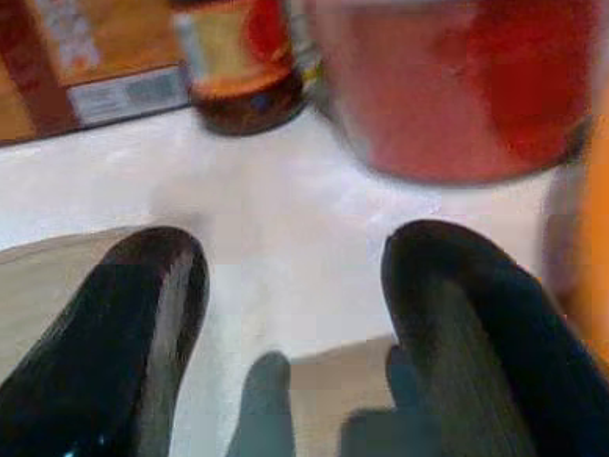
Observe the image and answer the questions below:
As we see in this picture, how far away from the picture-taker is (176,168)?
33.1cm

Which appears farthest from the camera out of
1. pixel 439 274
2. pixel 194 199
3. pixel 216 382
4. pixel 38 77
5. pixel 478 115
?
pixel 38 77

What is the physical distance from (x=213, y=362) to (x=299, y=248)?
64 millimetres

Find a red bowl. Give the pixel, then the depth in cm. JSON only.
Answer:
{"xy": [462, 49], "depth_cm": 22.4}

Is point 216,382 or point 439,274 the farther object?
point 216,382

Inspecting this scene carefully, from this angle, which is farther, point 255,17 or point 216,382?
point 255,17

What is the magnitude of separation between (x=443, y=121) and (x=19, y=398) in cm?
21.0

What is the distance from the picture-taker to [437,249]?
3.64 inches

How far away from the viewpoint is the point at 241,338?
8.48 inches

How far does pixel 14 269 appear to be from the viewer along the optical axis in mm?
271

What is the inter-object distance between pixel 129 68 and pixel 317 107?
0.369ft

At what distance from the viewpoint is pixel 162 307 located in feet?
0.24

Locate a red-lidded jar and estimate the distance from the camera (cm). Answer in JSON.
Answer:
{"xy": [224, 10], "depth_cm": 30.0}

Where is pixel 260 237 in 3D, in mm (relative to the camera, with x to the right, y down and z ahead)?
(-19, 3, 263)

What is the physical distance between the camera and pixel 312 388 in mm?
193

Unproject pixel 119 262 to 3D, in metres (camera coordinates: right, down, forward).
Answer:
(-0.025, 0.004, 0.082)

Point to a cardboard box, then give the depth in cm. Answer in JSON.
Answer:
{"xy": [39, 32], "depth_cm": 34.0}

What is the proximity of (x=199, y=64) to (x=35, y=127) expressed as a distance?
128 mm

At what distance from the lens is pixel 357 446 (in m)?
0.17

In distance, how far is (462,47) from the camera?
224 mm
